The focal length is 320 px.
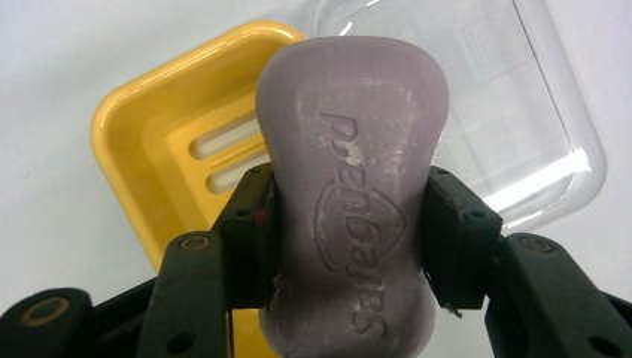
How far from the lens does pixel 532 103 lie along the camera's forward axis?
15.1 centimetres

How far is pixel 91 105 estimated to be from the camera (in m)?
0.15

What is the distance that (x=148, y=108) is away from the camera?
0.13 metres

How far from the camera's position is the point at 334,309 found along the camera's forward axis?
0.07 meters

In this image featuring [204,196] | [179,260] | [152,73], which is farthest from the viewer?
[204,196]

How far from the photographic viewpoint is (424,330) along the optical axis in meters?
0.08

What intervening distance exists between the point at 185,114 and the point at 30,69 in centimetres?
8.2

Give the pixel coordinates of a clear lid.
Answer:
(514, 96)

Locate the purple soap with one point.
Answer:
(355, 185)

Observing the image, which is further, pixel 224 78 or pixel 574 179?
pixel 574 179

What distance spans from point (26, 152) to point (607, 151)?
0.28 metres

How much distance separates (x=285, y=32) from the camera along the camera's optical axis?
116mm

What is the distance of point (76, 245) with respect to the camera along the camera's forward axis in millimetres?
160

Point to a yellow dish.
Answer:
(160, 149)

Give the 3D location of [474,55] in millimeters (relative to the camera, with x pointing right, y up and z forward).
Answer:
(73, 57, 149)

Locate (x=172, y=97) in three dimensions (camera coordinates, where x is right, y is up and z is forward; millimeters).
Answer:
(-58, 33, 129)

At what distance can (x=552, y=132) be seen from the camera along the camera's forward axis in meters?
0.15

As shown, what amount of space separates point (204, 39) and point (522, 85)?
0.490 ft

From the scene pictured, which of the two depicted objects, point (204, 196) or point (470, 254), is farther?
point (204, 196)
